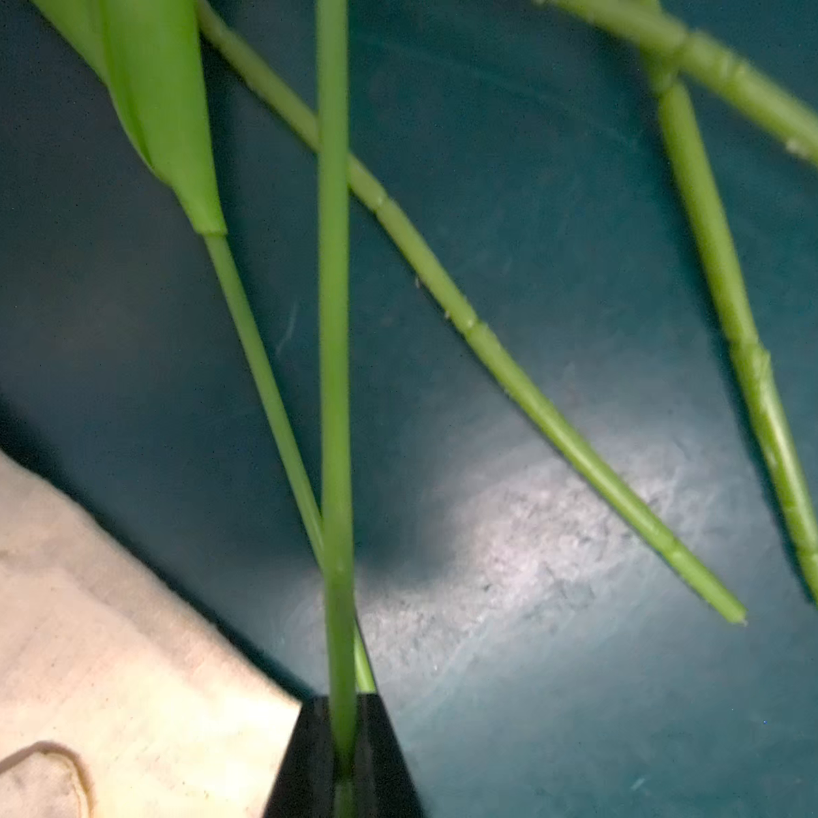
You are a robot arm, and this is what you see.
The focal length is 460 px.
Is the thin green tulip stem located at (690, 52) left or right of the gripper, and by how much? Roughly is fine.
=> 7 cm to the right
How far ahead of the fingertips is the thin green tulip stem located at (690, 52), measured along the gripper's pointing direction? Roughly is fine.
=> 6 cm
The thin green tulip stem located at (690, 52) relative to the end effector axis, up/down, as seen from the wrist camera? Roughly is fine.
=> 11 cm up
